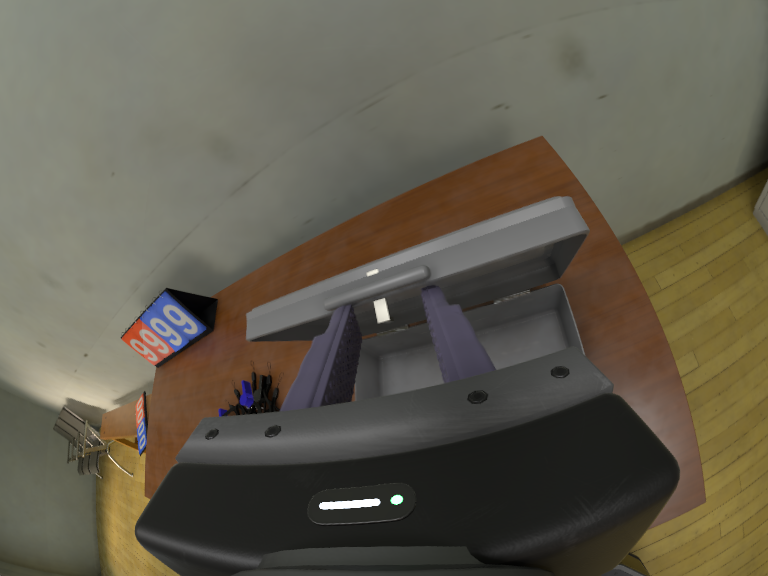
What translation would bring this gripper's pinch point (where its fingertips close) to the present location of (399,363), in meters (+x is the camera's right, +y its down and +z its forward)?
(0.016, 0.081, 0.203)

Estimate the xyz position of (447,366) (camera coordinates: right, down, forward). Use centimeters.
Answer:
(2.1, 2.6, 9.8)

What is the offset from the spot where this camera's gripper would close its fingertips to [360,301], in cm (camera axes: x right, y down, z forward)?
(-1.8, -0.8, -0.3)

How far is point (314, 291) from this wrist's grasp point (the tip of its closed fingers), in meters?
0.05

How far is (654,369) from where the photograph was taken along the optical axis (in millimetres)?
229

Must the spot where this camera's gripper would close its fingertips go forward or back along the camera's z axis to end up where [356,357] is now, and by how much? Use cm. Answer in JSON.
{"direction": "back", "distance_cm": 2.4}

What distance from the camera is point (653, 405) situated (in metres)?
0.21

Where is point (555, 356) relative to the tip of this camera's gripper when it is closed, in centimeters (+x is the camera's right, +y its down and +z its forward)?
(3.9, 0.1, -11.7)

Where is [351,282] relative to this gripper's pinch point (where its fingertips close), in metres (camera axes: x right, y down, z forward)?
(-0.024, -0.019, 0.004)

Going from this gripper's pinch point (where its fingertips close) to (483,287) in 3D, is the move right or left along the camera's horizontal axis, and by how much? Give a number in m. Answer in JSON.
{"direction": "right", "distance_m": 0.100}

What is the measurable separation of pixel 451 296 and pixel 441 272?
0.556 ft

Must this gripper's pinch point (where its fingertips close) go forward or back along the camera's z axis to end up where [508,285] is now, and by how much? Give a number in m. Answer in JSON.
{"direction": "forward", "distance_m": 0.115}

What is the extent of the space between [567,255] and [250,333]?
25.1 cm

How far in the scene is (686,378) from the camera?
644mm

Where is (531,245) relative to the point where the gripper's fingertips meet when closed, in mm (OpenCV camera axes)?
(70, -37, -42)

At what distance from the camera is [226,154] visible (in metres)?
0.52

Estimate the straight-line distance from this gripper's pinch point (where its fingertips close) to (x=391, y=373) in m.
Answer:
0.22

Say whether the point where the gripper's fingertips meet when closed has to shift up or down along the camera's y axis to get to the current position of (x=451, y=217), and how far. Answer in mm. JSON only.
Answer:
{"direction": "up", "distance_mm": 124}

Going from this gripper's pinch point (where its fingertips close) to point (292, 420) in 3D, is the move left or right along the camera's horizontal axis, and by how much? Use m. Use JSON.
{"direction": "left", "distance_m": 0.027}

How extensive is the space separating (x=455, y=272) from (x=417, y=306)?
185 millimetres
